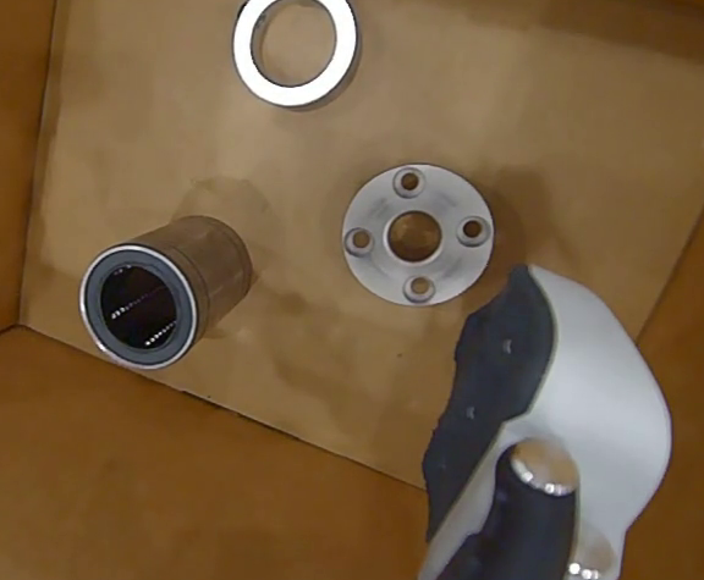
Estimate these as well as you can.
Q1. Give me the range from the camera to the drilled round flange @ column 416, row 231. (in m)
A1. approx. 0.244 meters

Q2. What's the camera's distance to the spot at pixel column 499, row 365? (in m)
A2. approx. 0.099 meters

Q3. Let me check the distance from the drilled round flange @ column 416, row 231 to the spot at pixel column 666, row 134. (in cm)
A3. approx. 9.6 centimeters

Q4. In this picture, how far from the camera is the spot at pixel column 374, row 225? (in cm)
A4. approx. 23.8 centimeters

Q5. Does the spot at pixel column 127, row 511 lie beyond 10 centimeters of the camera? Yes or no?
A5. yes

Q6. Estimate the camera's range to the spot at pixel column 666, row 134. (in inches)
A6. approx. 9.3 inches

